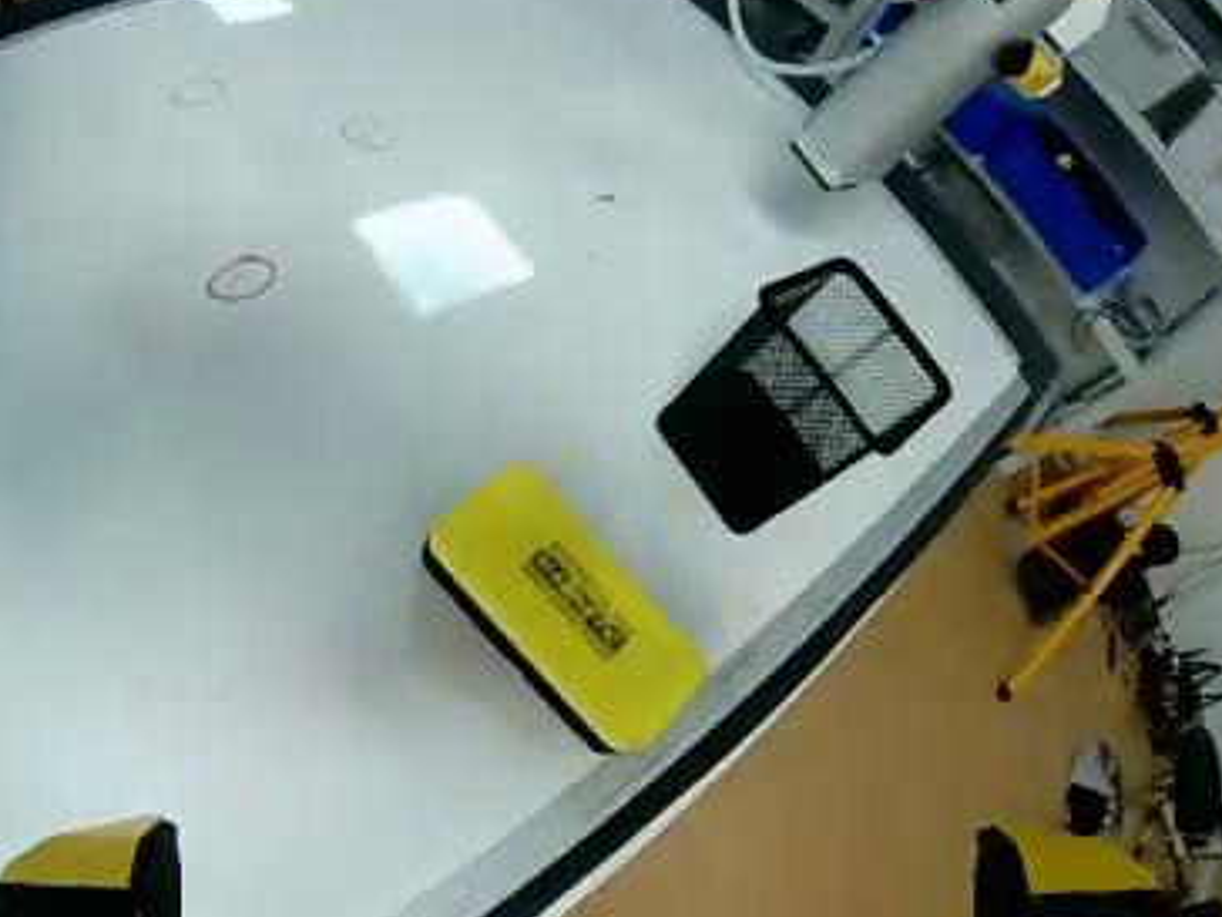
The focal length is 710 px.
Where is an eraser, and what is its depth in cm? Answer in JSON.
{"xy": [562, 606], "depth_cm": 25.1}
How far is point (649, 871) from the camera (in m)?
1.033
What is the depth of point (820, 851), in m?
1.153
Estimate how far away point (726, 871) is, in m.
1.078
